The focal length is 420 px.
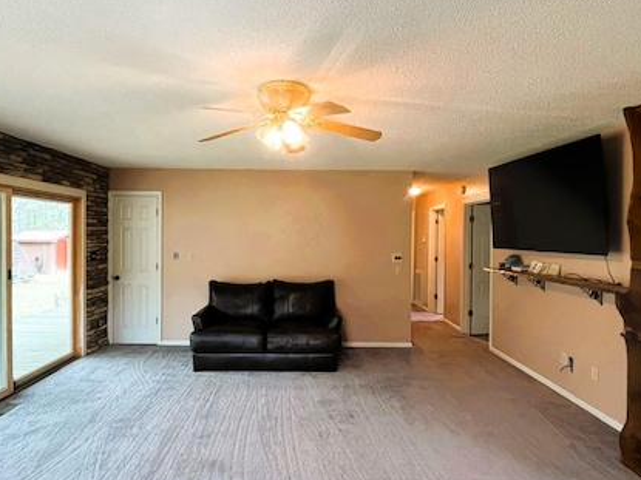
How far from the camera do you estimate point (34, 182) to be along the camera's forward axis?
3.94 m

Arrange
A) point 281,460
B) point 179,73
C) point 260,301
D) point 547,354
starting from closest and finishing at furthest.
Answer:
point 179,73 < point 281,460 < point 547,354 < point 260,301

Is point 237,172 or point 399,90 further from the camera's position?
point 237,172

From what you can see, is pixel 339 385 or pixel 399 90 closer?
pixel 399 90

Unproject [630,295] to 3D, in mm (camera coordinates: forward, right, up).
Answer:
(2765, 1977, -364)

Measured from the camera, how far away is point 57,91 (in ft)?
8.22

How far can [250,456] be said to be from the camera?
2678 millimetres

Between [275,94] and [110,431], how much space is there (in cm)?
262

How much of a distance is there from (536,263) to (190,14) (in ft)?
12.6

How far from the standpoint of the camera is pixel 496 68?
2209 mm

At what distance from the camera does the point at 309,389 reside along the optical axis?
3.91 m

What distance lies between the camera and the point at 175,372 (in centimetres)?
431

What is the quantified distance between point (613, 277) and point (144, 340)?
5.14m

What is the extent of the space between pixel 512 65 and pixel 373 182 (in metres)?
3.33

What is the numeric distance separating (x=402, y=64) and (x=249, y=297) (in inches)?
140

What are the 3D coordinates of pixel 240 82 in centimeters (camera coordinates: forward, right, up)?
(234, -45, 86)

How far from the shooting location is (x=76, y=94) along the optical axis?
8.39ft

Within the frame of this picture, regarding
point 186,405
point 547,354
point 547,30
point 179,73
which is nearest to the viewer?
point 547,30

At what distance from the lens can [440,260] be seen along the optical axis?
24.8 ft

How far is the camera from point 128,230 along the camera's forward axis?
5.41 metres

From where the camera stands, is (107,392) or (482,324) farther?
(482,324)

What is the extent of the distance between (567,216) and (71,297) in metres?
5.15

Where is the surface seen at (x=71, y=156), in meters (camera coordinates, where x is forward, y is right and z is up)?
(4.58, -2.75, 0.91)
